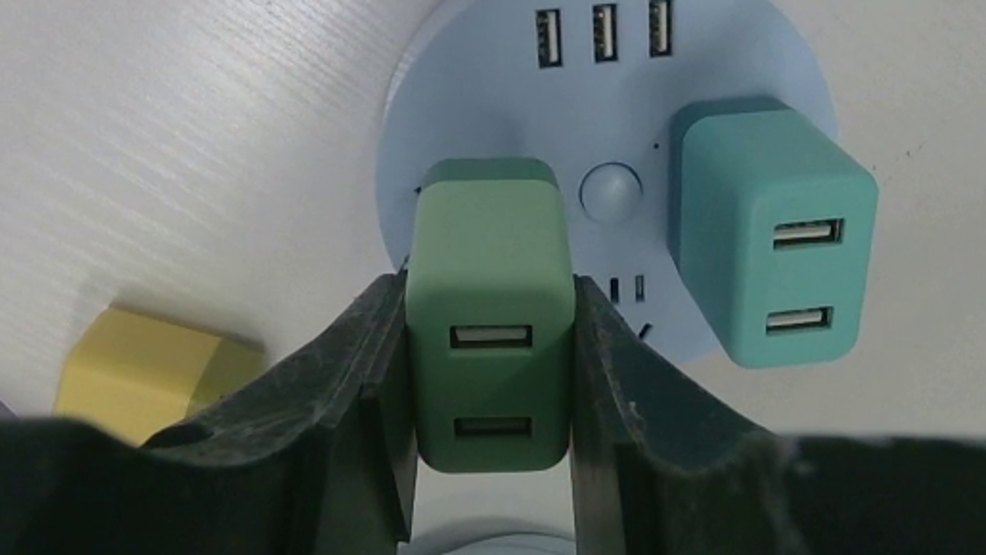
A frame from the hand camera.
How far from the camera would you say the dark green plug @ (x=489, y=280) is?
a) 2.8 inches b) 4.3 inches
b)

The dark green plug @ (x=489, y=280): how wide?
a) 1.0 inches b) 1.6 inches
a)

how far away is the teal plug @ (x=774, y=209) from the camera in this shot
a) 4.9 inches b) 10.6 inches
a)

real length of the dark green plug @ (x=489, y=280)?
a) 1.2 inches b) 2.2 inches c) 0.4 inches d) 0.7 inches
b)

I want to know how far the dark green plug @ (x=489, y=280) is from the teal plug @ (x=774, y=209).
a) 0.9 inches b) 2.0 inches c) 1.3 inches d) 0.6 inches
b)

